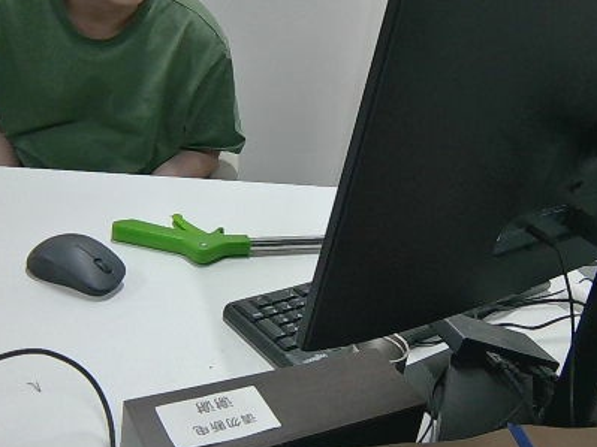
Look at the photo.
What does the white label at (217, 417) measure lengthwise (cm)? 7.7 cm
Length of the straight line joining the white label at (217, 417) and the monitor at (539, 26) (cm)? 35.8 cm
